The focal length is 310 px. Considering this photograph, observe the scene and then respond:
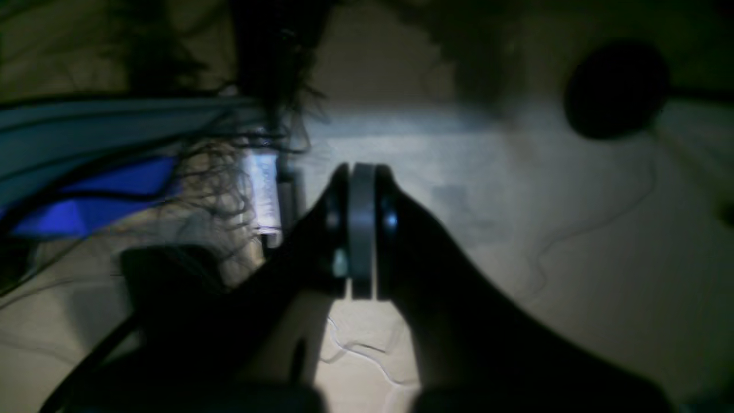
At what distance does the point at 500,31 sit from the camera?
17.8 cm

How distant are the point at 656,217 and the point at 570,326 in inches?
3.81

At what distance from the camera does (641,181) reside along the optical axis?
203mm

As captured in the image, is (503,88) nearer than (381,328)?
Yes

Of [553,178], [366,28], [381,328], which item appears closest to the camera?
[366,28]

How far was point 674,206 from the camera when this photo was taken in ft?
0.684

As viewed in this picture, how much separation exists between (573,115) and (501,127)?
0.145 ft

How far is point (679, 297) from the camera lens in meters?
0.230

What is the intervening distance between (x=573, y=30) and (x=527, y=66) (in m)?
0.031

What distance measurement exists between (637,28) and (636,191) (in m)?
0.099

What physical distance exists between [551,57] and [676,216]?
0.465 ft

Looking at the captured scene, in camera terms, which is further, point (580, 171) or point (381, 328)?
point (381, 328)

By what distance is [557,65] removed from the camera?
184 mm

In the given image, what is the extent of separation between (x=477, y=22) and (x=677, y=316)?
0.263 m

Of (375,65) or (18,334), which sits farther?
(18,334)

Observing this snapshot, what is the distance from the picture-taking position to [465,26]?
177 mm

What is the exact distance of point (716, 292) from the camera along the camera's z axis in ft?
0.753

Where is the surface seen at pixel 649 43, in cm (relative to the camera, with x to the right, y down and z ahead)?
(16.4, -9.5, 18.0)

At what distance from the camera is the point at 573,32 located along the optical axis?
179mm

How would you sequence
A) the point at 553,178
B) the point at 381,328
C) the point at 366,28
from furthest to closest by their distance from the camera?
1. the point at 381,328
2. the point at 553,178
3. the point at 366,28

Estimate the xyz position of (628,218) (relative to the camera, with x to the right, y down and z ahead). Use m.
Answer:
(0.176, 0.008, 0.210)

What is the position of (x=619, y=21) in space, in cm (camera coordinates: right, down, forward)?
(14.4, -10.6, 17.7)

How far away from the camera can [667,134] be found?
0.195 meters
